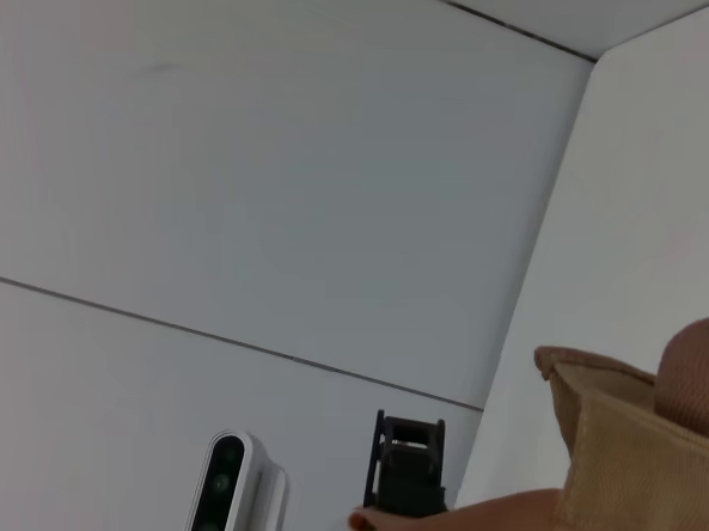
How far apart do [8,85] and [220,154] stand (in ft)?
0.665

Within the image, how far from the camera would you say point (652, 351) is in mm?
541

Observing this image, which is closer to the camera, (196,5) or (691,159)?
(691,159)

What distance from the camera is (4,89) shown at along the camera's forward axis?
69.6 cm

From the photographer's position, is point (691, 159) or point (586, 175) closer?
point (691, 159)

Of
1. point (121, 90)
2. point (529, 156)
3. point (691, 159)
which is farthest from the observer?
point (529, 156)

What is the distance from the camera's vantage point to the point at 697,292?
1.676ft

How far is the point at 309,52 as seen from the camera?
75.5 cm

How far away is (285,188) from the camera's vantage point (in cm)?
76.0

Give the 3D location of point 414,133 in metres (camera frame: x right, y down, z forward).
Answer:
(0.065, -0.144, 0.784)

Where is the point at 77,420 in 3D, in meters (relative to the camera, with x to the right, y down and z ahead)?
(-0.274, 0.153, 0.730)

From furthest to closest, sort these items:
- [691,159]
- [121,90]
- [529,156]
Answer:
[529,156]
[121,90]
[691,159]

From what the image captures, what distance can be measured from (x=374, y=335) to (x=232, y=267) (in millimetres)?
170

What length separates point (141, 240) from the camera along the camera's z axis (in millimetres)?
732

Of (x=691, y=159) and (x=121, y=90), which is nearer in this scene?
(x=691, y=159)

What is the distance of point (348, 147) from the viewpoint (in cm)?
77.1

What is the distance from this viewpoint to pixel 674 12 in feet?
2.125

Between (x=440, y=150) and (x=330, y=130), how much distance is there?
123mm

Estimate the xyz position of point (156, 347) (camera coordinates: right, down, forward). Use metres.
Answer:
(-0.201, 0.083, 0.741)

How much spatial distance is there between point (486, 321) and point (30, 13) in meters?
0.556

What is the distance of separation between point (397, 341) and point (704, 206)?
0.359m

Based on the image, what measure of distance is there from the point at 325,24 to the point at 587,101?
0.956ft

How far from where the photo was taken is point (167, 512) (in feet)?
2.476
